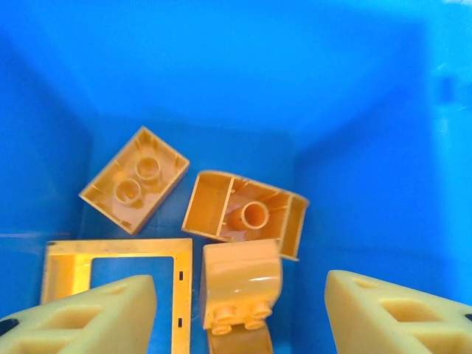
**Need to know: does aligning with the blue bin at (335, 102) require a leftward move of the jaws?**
No

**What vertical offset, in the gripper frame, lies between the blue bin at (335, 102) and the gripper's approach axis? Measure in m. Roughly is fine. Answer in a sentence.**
That's 0.04m up, gripper frame.

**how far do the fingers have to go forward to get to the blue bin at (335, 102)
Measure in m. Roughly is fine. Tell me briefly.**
Roughly 0.08m.

